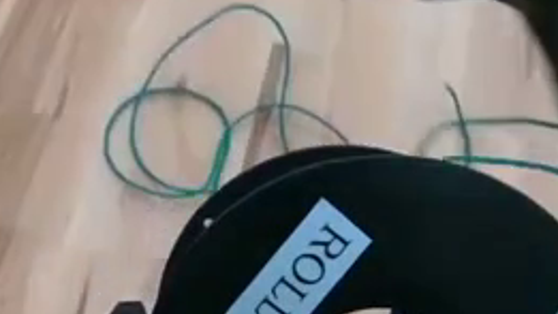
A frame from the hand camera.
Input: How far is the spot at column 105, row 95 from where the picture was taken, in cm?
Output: Roughly 42.9 centimeters from the viewpoint.
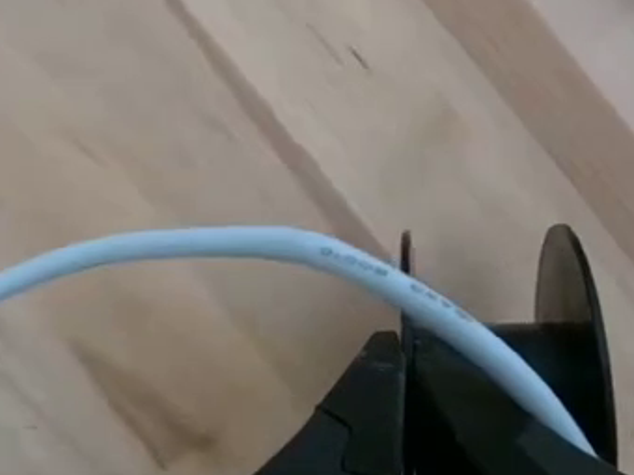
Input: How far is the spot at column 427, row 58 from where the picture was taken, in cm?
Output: Roughly 17.1 centimeters from the viewpoint.
